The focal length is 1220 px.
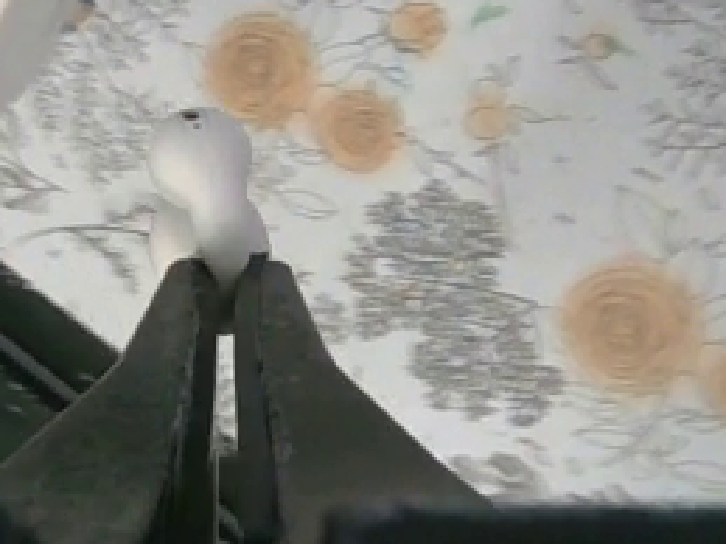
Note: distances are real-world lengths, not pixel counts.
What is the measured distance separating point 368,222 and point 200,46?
0.282 feet

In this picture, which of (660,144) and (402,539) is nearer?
(402,539)

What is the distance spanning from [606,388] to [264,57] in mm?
155

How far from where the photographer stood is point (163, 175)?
0.142m

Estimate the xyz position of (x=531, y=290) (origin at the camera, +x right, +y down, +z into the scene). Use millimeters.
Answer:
(52, 5, 397)

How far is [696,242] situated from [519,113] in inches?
2.61

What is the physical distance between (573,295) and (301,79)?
11.4cm

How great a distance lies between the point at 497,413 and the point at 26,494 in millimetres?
336

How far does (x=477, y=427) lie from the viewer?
1.337 ft

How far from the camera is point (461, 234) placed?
40.2 cm

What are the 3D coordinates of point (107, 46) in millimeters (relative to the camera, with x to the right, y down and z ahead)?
(-93, -82, 427)

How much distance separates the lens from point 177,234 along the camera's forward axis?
14.7cm

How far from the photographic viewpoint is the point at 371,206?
408 millimetres

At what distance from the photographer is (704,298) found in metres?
0.384

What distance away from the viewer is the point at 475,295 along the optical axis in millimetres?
402

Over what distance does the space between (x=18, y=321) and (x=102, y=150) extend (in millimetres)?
74

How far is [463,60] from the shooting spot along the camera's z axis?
39.4 centimetres

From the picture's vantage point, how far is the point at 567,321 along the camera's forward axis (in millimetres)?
396

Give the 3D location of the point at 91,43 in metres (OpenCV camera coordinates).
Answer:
(-0.099, -0.083, 0.429)
